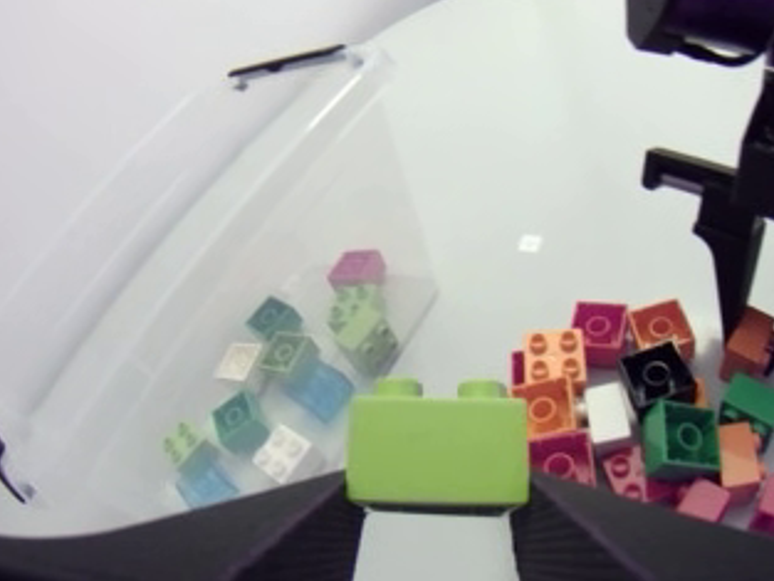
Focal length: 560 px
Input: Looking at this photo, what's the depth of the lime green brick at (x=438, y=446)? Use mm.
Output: That's 91 millimeters.
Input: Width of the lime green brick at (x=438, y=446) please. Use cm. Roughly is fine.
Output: Around 2 centimeters, I'd say.
